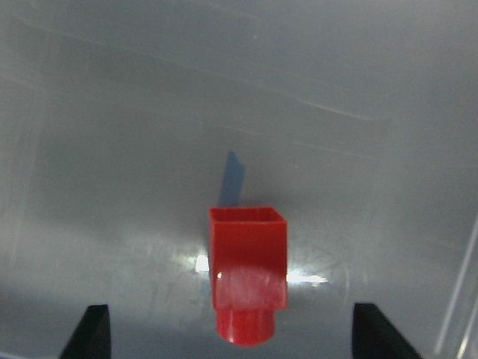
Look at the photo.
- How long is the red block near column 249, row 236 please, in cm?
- Approximately 6.0 centimeters
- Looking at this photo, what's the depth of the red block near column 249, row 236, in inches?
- Approximately 6.6 inches
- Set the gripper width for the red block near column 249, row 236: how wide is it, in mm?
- Approximately 31 millimeters
